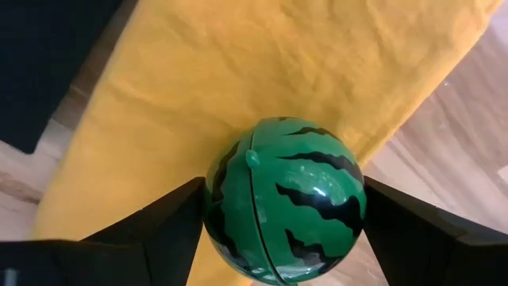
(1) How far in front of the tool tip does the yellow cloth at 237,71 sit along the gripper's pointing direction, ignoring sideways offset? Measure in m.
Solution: 0.016 m
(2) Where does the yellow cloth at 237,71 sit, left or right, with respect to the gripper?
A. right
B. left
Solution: B
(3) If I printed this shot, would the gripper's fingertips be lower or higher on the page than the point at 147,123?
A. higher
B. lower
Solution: B
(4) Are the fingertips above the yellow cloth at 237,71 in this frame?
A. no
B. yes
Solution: A
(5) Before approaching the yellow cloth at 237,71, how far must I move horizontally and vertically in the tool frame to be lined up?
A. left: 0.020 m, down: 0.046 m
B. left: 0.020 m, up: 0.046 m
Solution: B
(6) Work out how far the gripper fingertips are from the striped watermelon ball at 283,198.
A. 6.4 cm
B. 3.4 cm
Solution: B
